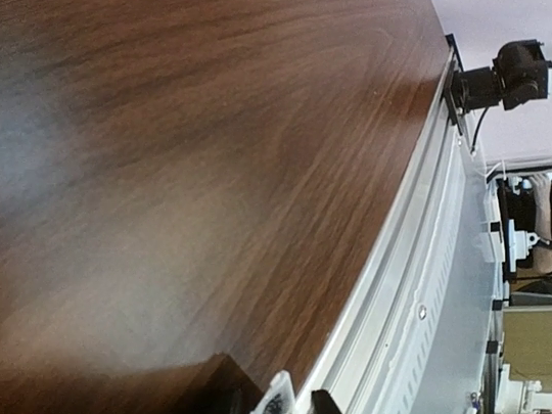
(1) Which of the point at x=94, y=171 or the point at x=283, y=104 is the shorter distance from the camera? Reply in plain English.
Solution: The point at x=94, y=171 and the point at x=283, y=104 differ in depth, and the closer of them is the point at x=94, y=171.
(2) Depth of the point at x=241, y=400 from the viewer? Reply in plain English.
Solution: The point at x=241, y=400 appears at a camera distance of 9.7 cm.
(3) Is the point at x=462, y=20 more remote from the camera than the point at x=316, y=139? Reply YES or NO.
Solution: YES
(4) Estimate depth: the point at x=300, y=94. Reply in plain English.
Solution: Measured from the camera, the point at x=300, y=94 is 13.8 cm away.
